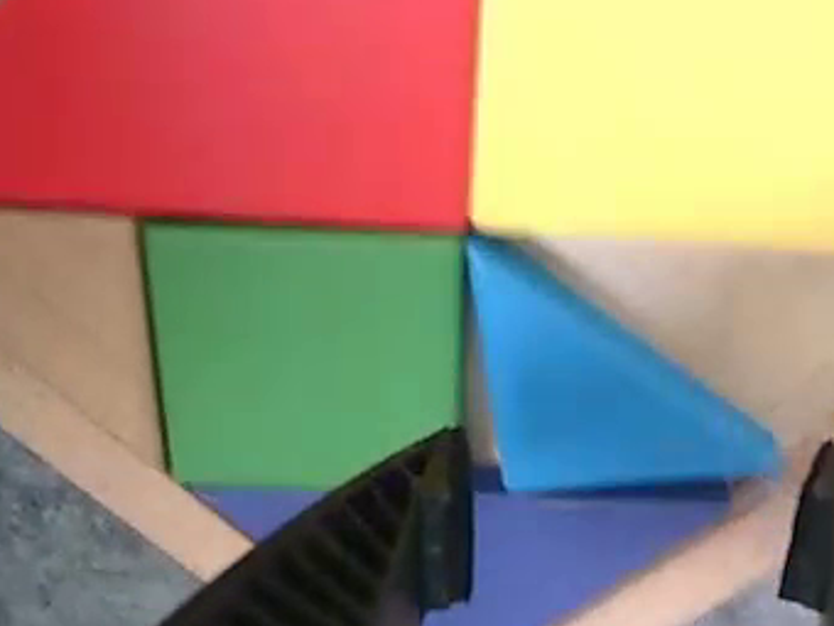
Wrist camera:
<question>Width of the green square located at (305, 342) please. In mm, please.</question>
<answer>36 millimetres</answer>
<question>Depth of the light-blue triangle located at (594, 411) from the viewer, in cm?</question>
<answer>13.0 centimetres</answer>
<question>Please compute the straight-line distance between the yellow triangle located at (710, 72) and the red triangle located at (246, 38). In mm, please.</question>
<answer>48 millimetres</answer>
